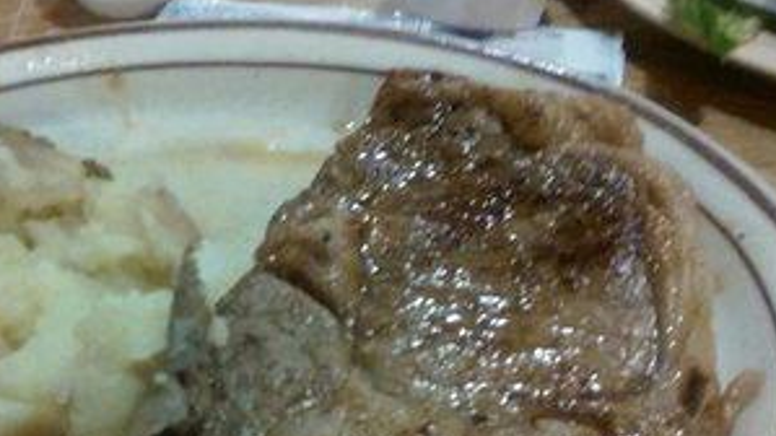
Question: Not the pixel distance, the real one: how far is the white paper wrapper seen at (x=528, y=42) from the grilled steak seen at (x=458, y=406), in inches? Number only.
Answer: 8.2

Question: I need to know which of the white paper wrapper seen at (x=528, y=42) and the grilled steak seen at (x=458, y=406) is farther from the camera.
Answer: white paper wrapper

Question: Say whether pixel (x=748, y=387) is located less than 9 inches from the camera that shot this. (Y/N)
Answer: N

